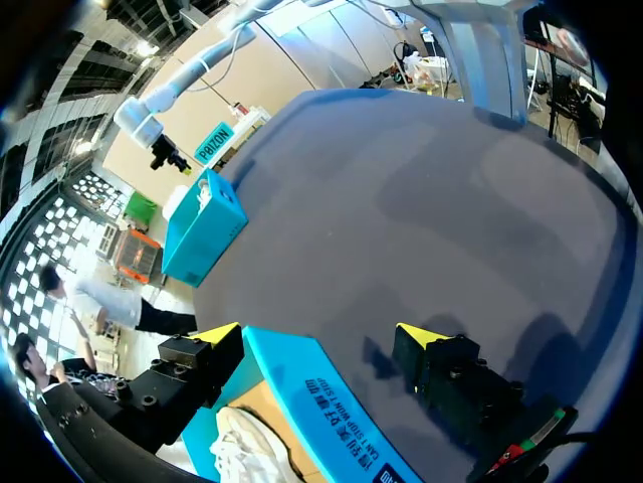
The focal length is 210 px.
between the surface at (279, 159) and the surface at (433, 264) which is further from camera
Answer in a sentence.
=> Of the surface at (279, 159) and the surface at (433, 264), the more remote from the camera is the surface at (279, 159).
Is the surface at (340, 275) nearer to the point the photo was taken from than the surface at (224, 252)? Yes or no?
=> Yes.
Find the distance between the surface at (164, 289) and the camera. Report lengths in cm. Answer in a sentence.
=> The distance from the camera to the surface at (164, 289) is 310.4 centimetres.
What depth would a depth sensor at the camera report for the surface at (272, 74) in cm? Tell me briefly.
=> The depth of the surface at (272, 74) is 166.6 centimetres.
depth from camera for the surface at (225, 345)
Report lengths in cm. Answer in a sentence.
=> Measured from the camera, the surface at (225, 345) is 8.9 centimetres away.
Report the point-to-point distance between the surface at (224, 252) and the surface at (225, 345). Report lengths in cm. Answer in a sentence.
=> The straight-line distance between the surface at (224, 252) and the surface at (225, 345) is 58.1 centimetres.
